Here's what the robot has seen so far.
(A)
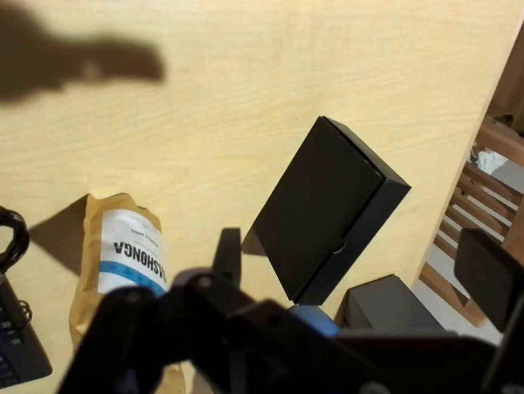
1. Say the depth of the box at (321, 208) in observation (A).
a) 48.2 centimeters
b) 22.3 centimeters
a
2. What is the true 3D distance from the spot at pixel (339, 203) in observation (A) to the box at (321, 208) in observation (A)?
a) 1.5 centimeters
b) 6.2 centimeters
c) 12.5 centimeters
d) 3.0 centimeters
d
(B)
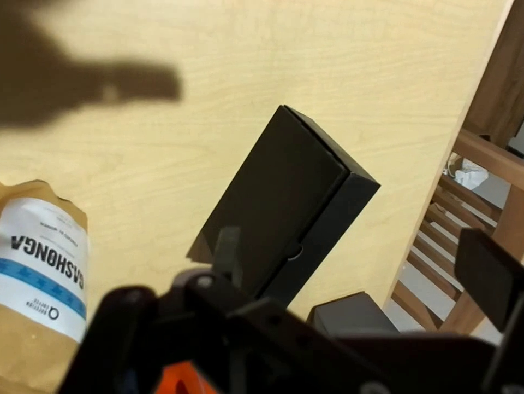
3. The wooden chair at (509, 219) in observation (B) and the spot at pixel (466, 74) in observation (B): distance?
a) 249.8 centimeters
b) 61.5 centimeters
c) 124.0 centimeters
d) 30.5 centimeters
d
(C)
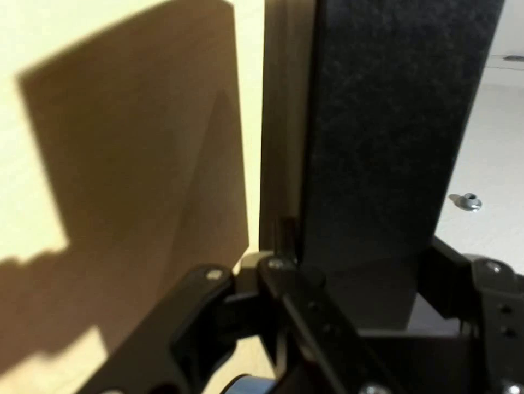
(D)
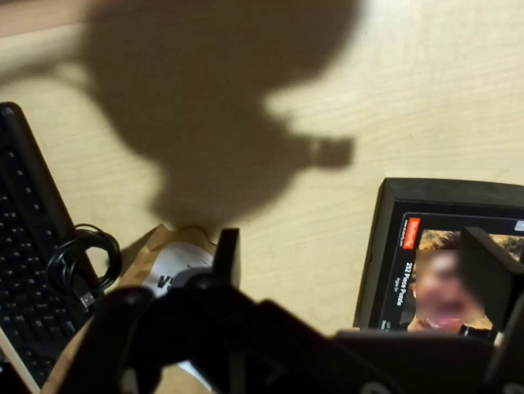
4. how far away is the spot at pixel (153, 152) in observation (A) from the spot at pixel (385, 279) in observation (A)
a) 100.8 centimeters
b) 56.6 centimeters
b
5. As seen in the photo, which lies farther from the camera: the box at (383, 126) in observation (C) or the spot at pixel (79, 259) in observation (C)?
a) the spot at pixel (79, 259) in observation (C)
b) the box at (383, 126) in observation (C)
a
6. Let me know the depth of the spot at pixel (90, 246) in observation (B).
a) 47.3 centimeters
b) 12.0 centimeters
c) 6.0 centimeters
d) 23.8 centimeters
a
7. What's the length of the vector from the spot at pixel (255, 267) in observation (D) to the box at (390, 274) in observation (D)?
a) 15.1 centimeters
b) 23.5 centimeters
a
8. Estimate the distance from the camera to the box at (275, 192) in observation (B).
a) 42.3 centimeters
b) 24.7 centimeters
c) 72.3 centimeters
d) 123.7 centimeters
a
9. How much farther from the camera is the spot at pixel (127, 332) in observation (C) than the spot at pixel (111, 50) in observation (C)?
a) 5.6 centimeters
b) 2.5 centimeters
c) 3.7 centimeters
a
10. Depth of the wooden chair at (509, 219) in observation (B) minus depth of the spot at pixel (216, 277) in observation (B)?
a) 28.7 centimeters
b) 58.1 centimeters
b
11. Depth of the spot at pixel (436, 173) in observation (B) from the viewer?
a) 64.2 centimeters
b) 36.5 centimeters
a
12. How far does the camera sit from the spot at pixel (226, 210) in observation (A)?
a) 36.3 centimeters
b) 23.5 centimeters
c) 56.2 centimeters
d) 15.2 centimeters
c
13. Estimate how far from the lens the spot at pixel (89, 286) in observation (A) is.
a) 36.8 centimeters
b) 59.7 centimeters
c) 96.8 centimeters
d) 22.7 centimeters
a
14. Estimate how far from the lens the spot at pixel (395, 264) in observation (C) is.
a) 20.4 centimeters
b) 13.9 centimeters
b
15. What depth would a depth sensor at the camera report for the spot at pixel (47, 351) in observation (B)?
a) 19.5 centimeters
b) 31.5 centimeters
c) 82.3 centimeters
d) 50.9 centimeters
b
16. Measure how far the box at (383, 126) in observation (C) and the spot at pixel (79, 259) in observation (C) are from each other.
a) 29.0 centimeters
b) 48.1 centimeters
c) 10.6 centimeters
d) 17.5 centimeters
d
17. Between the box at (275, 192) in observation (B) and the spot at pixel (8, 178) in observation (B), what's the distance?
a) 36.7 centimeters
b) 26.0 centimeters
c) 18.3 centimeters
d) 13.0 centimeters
b
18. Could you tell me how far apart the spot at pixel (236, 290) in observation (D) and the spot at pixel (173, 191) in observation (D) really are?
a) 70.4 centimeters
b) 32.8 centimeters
b
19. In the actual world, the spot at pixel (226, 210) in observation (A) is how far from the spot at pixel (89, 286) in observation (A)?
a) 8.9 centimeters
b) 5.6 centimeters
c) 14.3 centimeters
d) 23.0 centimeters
d
